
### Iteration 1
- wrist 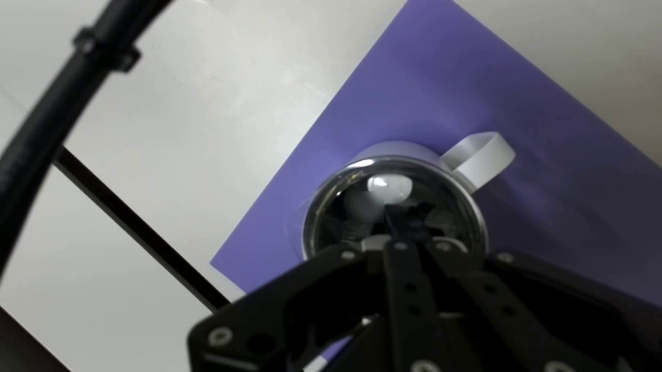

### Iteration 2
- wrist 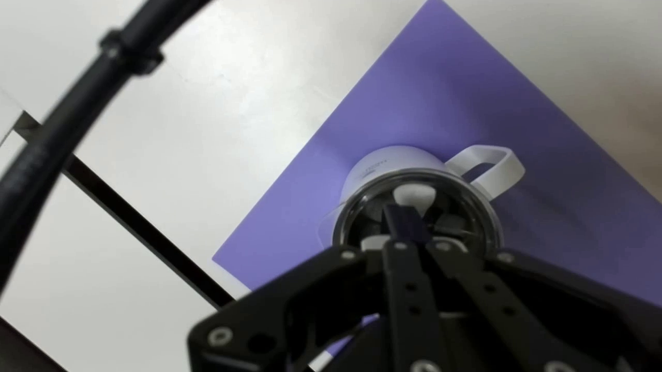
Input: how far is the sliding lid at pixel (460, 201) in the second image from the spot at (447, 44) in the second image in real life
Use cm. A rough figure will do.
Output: Roughly 12cm in a straight line.
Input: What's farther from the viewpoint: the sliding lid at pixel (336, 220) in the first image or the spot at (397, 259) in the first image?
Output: The sliding lid at pixel (336, 220) in the first image lies farther out.
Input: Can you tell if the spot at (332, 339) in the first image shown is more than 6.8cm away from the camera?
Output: yes
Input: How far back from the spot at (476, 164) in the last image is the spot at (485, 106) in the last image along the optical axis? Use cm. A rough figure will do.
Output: It's 4cm farther away.
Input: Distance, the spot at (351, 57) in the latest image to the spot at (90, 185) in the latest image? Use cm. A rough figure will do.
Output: Estimated: 24cm.
